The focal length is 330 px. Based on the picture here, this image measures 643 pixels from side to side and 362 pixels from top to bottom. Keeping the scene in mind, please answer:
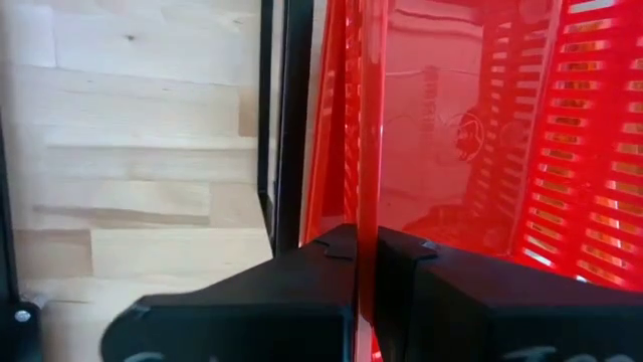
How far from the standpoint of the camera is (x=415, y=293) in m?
0.062

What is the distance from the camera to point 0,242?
0.898 feet

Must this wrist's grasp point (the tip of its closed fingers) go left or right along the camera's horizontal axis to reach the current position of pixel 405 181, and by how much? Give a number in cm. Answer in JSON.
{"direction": "right", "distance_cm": 4.0}

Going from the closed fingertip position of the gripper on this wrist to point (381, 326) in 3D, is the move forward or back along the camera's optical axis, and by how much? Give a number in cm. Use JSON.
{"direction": "back", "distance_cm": 3.6}

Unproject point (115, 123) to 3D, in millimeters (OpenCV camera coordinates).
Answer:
(-186, -55, 287)

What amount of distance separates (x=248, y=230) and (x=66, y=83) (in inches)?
8.05

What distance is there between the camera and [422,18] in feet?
0.606

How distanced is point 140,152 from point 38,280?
151 mm

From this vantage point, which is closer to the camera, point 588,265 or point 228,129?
point 588,265

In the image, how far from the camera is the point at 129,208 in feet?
1.005

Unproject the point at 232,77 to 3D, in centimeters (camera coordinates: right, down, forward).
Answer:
(-8.7, -10.1, 30.7)

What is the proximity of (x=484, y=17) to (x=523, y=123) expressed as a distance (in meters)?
0.075

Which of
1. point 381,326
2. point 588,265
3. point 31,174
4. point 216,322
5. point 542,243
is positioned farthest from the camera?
point 31,174

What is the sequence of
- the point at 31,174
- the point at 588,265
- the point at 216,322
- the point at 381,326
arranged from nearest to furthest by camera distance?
the point at 216,322, the point at 381,326, the point at 588,265, the point at 31,174

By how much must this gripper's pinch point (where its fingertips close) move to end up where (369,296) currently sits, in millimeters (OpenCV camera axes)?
(1, 9, -26)

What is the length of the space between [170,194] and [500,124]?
0.948ft

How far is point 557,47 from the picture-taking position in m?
0.203

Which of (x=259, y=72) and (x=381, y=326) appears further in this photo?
(x=259, y=72)

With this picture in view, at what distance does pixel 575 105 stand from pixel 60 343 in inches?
18.84

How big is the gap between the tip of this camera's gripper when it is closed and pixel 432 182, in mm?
118

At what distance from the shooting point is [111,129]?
0.942 ft

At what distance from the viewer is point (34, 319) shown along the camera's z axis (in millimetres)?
284

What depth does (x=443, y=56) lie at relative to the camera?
19.6cm

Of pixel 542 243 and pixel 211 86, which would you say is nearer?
pixel 542 243

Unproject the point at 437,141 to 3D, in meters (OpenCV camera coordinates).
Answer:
(0.072, -0.028, 0.207)

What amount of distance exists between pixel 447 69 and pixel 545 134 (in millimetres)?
85

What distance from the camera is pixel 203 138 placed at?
0.312m
